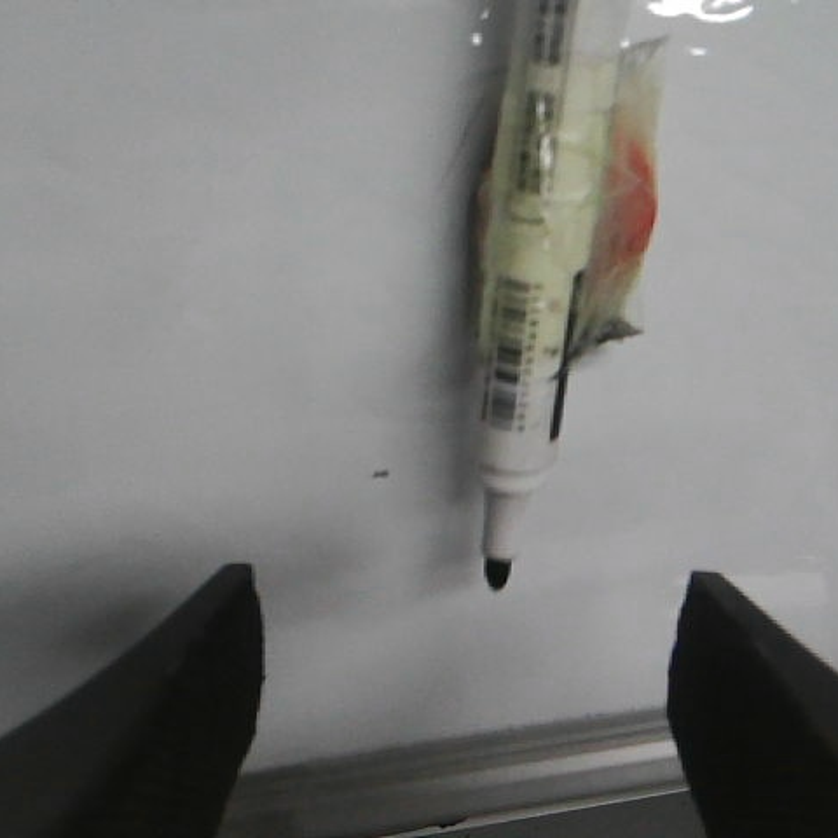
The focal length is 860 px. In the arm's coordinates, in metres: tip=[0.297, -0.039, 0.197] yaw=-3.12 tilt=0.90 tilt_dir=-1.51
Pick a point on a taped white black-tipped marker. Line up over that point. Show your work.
Taped white black-tipped marker: at (522, 332)
Spot straight below the gripper: (472, 740)
Offset right in the picture ≈ 0.008 m
Offset up in the picture ≈ 0.042 m
Picture right, in the arm's axes = (cos(yaw), sin(yaw)) = (cos(-3.12), sin(-3.12)) = (-1.000, -0.022)
Picture up, in the arm's axes = (-sin(yaw), cos(yaw)) = (0.022, -1.000)
Move = offset right * picture right + offset up * picture up = 0.008 * (-1.000, -0.022) + 0.042 * (0.022, -1.000) = (-0.007, -0.042) m
New position = tip + move = (0.297, -0.039) + (-0.007, -0.042) = (0.290, -0.081) m
Length of the move = sqrt((-0.007)^2 + (-0.042)^2) = 0.043 m
Lined up already (within 0.02 m)? 0.043 >= 0.02, so no
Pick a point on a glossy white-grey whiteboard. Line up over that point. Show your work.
Glossy white-grey whiteboard: at (173, 315)
Spot straight below the gripper: (472, 740)
Offset right in the picture ≈ -0.051 m
Offset up in the picture ≈ 0.054 m
Picture right, in the arm's axes = (cos(yaw), sin(yaw)) = (cos(-3.12), sin(-3.12)) = (-1.000, -0.022)
Picture up, in the arm's axes = (-sin(yaw), cos(yaw)) = (0.022, -1.000)
Move = offset right * picture right + offset up * picture up = -0.051 * (-1.000, -0.022) + 0.054 * (0.022, -1.000) = (0.052, -0.053) m
New position = tip + move = (0.297, -0.039) + (0.052, -0.053) = (0.349, -0.092) m
Length of the move = sqrt(0.052^2 + (-0.053)^2) = 0.074 m
Lined up already (within 0.02 m)? 0.074 >= 0.02, so no
